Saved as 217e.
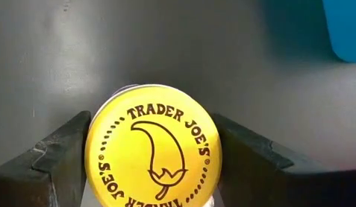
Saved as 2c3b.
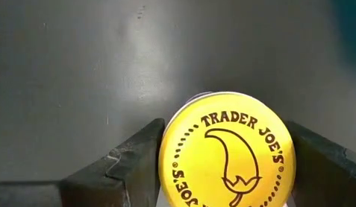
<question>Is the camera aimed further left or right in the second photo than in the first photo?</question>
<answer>Left.</answer>
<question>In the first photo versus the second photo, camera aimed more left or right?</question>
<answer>Right.</answer>
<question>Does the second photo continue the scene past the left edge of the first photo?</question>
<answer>Yes.</answer>
